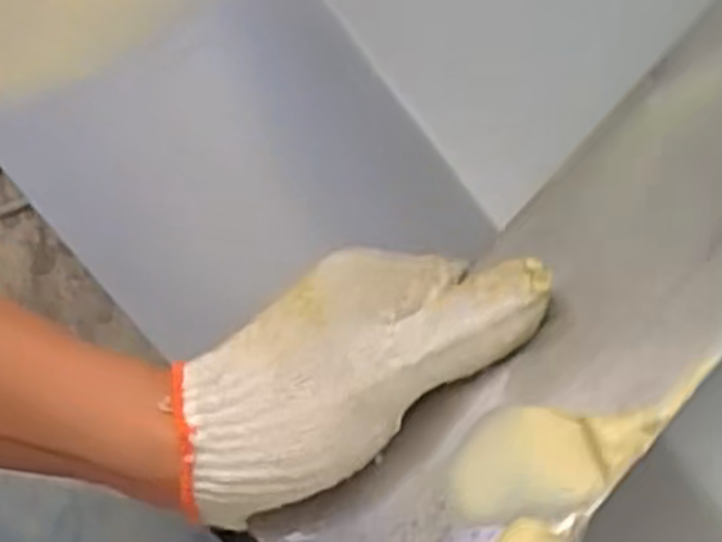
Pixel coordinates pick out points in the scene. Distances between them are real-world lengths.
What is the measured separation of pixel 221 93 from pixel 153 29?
5.0 centimetres

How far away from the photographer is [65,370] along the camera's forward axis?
1.118ft

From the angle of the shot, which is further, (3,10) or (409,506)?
(3,10)

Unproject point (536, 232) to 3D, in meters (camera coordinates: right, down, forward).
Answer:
(0.066, -0.014, 0.371)

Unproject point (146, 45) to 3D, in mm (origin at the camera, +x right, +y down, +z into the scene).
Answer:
(-114, -121, 543)

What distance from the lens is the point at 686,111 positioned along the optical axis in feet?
1.20

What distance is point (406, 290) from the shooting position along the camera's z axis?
1.142 feet

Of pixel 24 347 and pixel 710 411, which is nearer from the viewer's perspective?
pixel 24 347

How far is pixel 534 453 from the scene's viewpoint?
1.034 ft

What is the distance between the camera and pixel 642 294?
0.33 m

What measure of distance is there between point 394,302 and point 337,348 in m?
0.03

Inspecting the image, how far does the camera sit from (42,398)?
0.34 metres

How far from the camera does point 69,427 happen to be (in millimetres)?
344

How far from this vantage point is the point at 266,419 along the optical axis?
32.5 cm

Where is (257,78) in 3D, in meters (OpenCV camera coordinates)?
(-0.054, -0.102, 0.532)

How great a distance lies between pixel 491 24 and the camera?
143.5 cm

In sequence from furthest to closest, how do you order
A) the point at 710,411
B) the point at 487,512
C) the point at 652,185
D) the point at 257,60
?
1. the point at 257,60
2. the point at 710,411
3. the point at 652,185
4. the point at 487,512

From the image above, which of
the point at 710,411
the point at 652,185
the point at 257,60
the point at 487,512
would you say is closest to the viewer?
the point at 487,512

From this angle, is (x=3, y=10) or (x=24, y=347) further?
(x=3, y=10)

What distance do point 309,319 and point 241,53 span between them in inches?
9.28

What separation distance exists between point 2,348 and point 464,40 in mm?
1218

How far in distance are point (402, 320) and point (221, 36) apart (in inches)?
10.14

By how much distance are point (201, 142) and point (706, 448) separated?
11.93 inches
